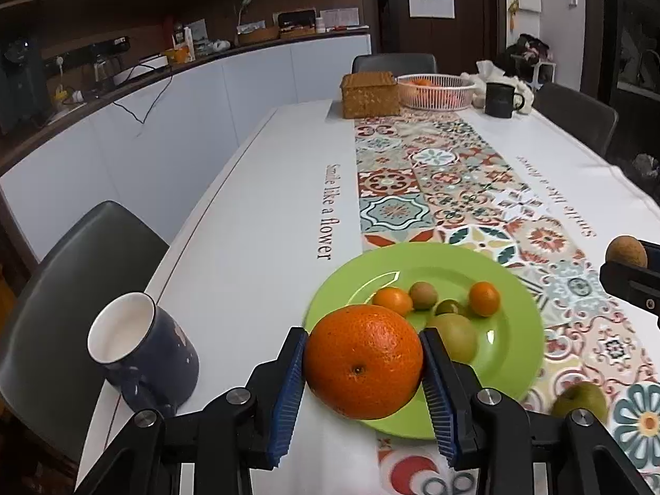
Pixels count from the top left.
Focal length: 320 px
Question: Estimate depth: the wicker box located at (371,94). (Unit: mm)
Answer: 797mm

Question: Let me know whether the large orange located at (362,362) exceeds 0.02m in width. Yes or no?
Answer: yes

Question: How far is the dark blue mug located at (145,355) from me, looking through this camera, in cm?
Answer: 20.1cm

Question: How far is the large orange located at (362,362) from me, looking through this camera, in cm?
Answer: 9.4cm

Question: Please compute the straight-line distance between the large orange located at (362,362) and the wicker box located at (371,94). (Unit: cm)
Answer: 84.2cm

